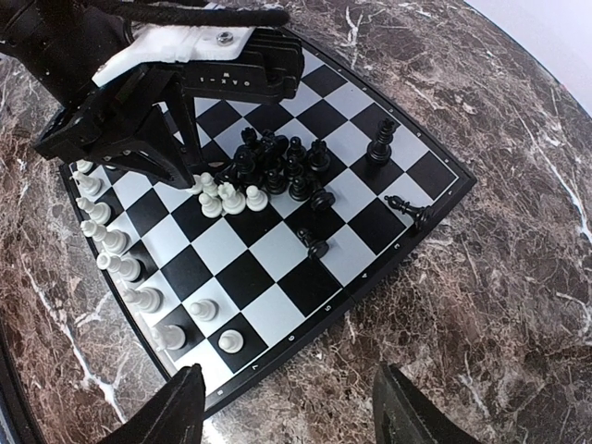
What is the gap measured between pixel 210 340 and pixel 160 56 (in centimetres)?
17.8

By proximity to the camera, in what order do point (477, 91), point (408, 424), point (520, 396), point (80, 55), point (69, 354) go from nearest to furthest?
point (408, 424), point (80, 55), point (520, 396), point (69, 354), point (477, 91)

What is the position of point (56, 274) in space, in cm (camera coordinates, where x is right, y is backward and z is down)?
(-22.4, -25.0, 5.0)

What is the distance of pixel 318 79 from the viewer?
0.877 ft

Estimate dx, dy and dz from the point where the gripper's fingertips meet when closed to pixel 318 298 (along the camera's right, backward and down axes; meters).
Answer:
(0.021, -0.116, -0.001)

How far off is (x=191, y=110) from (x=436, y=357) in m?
0.24

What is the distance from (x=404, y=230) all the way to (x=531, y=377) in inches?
6.73

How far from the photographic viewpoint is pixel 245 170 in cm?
21.2

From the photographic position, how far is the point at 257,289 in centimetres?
21.5

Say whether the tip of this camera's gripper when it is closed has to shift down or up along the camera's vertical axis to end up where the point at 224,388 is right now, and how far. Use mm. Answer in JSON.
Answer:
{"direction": "down", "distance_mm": 62}

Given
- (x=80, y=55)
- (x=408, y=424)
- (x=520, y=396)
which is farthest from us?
(x=520, y=396)

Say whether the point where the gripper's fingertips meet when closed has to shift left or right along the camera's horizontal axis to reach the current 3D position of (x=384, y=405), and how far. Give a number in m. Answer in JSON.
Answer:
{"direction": "right", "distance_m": 0.031}

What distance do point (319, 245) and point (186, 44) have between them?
0.14 metres

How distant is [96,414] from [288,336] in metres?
0.19

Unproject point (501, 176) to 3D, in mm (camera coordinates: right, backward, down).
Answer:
(195, -241, -42)

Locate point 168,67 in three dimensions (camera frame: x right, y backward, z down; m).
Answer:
(-0.065, -0.152, -0.085)

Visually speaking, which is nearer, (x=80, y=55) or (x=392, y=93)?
(x=80, y=55)

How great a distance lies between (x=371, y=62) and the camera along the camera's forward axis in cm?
29.2

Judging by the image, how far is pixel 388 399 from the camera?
83mm

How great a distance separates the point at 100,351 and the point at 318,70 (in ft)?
1.04

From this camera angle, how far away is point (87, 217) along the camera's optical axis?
246mm

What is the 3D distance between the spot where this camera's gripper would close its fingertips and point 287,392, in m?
0.13

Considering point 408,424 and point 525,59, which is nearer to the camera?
point 408,424

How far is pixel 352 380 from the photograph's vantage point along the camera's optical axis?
0.20 m

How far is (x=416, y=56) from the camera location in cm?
29.1

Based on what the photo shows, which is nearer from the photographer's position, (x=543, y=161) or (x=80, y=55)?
(x=80, y=55)

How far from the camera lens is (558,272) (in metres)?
0.21
